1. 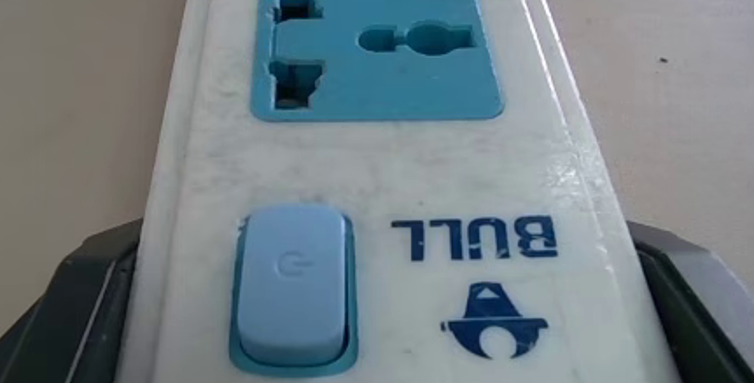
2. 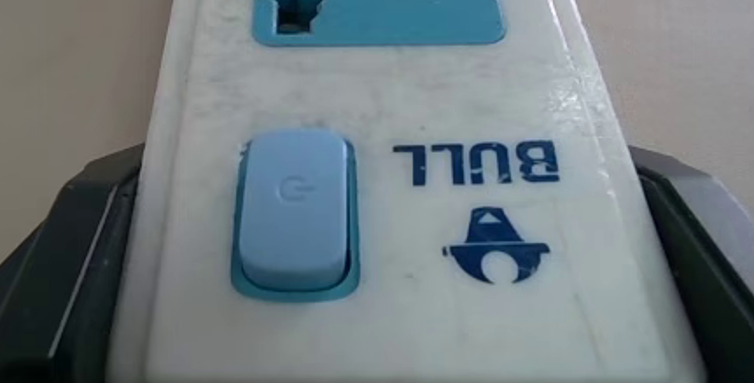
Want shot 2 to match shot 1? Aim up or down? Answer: up
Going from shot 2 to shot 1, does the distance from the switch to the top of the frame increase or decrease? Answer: increase
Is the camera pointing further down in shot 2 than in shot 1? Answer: yes
